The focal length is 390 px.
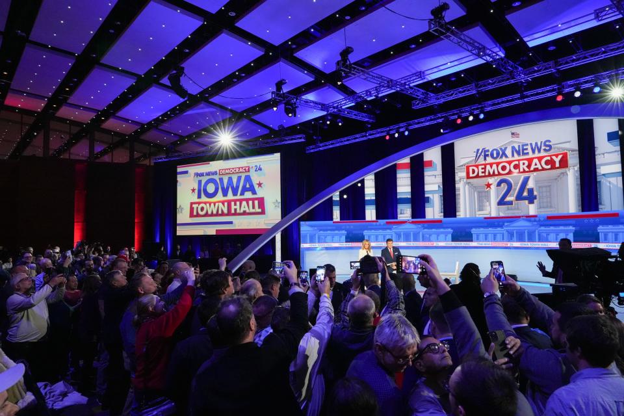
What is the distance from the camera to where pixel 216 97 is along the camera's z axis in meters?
10.9

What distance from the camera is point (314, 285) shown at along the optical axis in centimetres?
263

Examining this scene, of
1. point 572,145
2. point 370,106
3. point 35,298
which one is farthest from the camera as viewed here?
point 370,106

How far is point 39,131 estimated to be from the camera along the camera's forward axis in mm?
14633

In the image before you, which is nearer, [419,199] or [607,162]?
[607,162]

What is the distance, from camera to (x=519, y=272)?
8336 mm

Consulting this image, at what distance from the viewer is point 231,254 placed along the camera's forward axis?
12.9m

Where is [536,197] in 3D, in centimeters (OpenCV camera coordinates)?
(493, -24, 864)

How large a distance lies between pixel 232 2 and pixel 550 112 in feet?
17.8

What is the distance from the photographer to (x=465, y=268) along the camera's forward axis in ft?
8.89

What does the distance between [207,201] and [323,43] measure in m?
7.30

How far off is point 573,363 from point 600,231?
7.46 m

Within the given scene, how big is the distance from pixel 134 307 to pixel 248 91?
8351 mm

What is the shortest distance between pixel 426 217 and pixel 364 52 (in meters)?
4.64

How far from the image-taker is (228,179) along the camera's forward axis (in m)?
12.9

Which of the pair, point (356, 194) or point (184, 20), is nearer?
point (184, 20)

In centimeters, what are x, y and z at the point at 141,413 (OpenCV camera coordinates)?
(-110, 133, 254)

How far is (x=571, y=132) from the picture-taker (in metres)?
8.13

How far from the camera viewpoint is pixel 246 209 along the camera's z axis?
12.5m

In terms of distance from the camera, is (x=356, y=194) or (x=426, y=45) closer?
(x=426, y=45)

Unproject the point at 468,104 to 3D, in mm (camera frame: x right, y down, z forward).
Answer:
(3775, -2503, 9508)

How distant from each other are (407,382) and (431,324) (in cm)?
78

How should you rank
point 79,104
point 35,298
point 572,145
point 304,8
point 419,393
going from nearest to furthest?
point 419,393 → point 35,298 → point 304,8 → point 572,145 → point 79,104
